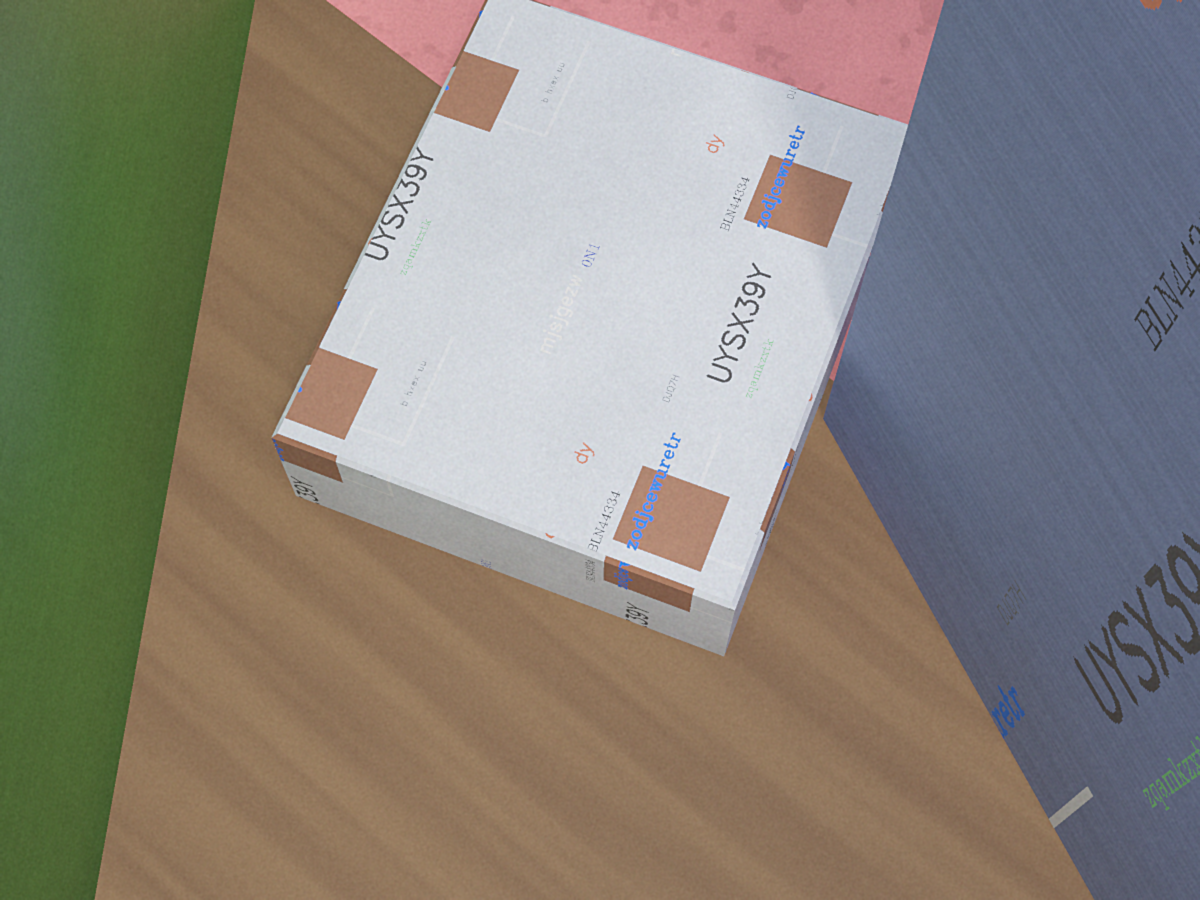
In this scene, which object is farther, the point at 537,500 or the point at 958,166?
the point at 537,500

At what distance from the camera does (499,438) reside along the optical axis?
293 millimetres

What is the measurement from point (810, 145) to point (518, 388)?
0.064 metres

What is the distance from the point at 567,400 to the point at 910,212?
0.231ft

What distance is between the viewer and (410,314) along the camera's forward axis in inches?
11.82

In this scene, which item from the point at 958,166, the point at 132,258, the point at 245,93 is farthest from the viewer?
the point at 245,93

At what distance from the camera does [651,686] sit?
0.307m

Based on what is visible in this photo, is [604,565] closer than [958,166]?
No

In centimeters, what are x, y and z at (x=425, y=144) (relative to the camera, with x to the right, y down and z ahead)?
(-2.8, -5.0, 31.1)

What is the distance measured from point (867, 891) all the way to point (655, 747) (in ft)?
0.129

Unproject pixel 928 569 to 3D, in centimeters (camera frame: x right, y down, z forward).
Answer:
(5.2, 1.9, 30.3)

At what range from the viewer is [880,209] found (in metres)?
0.307

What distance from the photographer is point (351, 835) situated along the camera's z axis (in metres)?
0.298

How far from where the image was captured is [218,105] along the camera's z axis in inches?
13.09

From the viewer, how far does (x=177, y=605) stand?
31.1 cm

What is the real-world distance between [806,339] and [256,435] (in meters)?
0.094

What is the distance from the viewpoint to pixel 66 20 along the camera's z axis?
0.248m

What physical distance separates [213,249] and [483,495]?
8.0cm

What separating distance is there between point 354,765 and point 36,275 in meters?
0.098

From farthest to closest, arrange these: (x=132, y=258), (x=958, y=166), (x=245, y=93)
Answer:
(x=245, y=93), (x=132, y=258), (x=958, y=166)

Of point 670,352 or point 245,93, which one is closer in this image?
point 670,352

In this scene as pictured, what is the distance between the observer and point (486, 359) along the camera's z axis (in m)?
0.297

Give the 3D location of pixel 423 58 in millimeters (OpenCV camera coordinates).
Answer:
(-32, -72, 350)
